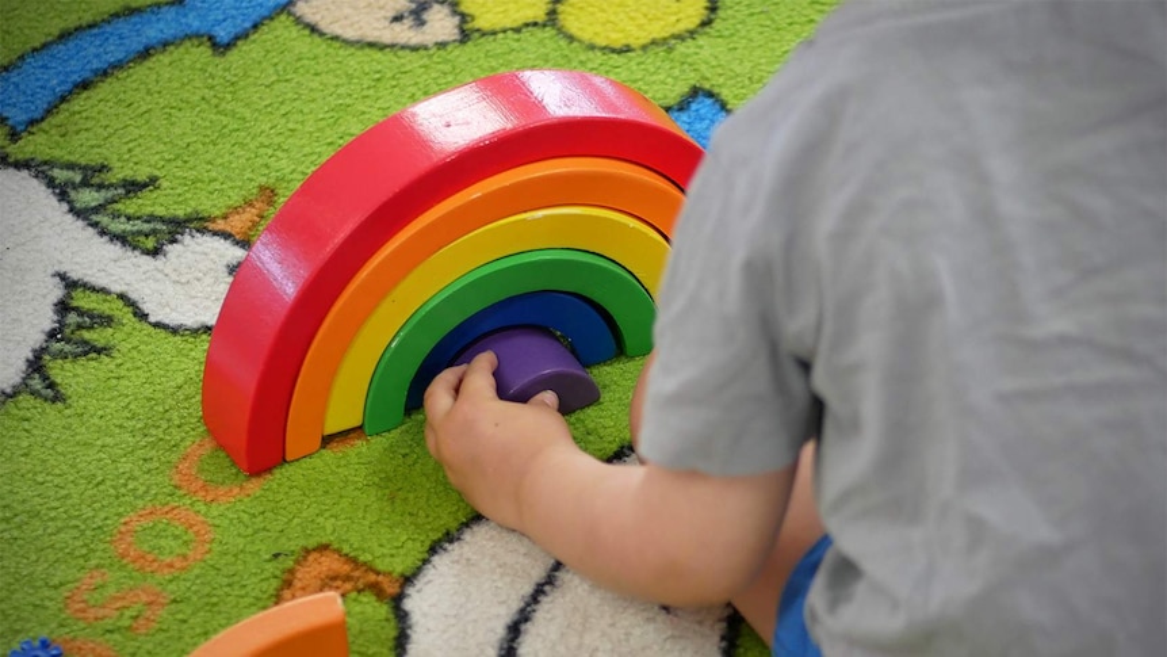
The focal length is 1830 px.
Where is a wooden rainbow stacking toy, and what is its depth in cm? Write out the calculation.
Pixel: (447, 253)
Endpoints: (203, 396), (674, 123)
Apparent span = √((674 − 203)² + (396 − 123)²) = 544 px
True span ≈ 21.0 cm
Depth = focal length × true span / apparent span = 1830 × 21.0 / 544 = 70.6 cm
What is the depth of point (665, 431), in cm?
54.6
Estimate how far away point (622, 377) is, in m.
0.774
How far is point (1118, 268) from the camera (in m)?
0.503
